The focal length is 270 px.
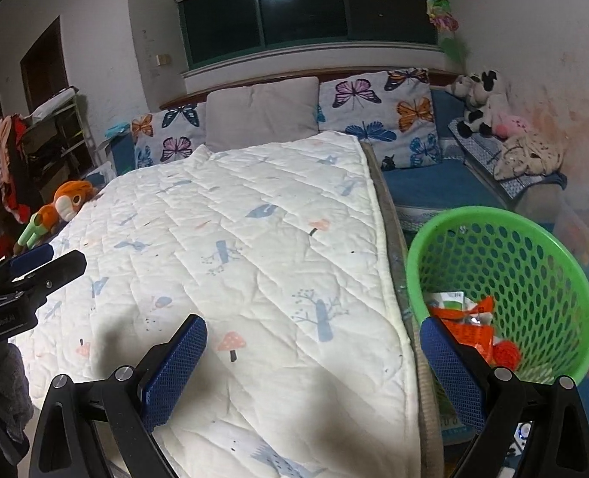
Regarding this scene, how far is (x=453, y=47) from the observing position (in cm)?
106.9

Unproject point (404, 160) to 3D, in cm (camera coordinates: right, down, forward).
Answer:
(50.4, -36.5, 111.0)

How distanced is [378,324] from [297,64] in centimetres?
201.0

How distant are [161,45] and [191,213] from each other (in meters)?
1.924

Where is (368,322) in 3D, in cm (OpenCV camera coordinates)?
(6.4, 7.4, 21.8)

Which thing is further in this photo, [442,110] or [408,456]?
[442,110]

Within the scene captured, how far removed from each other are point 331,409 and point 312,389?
0.022 meters

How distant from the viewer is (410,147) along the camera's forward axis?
1090mm

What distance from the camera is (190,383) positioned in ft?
0.641

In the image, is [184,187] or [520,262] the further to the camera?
[184,187]

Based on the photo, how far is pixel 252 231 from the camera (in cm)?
35.7

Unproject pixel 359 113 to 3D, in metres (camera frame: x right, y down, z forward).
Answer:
(0.283, -0.565, 1.072)

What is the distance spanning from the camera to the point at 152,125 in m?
1.215

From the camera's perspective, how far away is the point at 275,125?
1.154 meters

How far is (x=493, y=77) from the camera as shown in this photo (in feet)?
2.510

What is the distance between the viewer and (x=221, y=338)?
0.231 m

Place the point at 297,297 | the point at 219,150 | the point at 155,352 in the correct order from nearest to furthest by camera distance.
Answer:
1. the point at 155,352
2. the point at 297,297
3. the point at 219,150

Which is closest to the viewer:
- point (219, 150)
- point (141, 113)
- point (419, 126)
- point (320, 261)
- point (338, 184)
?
point (320, 261)

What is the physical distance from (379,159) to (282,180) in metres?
0.808

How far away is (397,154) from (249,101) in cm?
74.6

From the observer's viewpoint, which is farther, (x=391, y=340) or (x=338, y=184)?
(x=338, y=184)

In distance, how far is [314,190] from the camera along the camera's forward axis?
1.369ft

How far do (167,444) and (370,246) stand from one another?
0.946 feet
